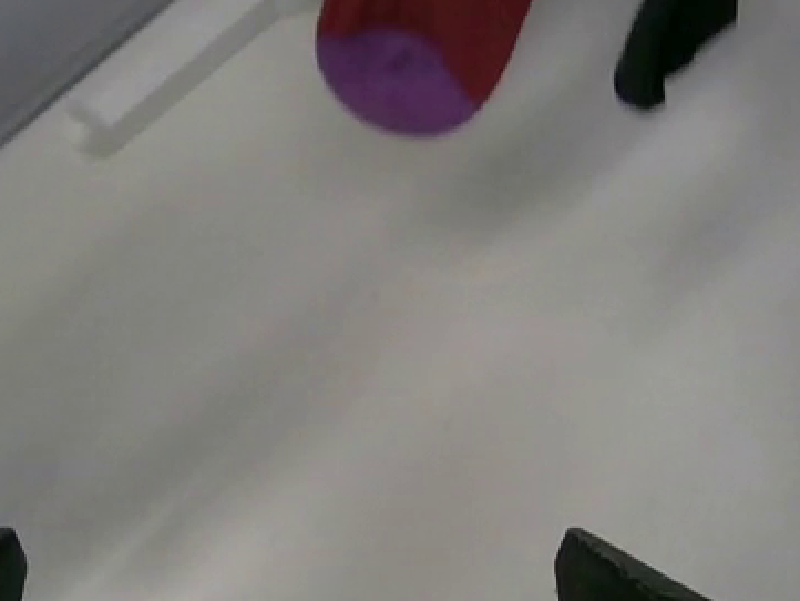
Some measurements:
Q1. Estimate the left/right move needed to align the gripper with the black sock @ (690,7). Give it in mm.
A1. 116 to the right

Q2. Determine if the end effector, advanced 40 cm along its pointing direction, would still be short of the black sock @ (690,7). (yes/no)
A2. no

